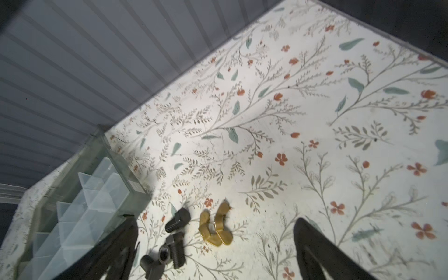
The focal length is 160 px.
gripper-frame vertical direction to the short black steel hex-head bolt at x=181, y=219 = down
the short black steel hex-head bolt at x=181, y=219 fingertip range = 166 millimetres
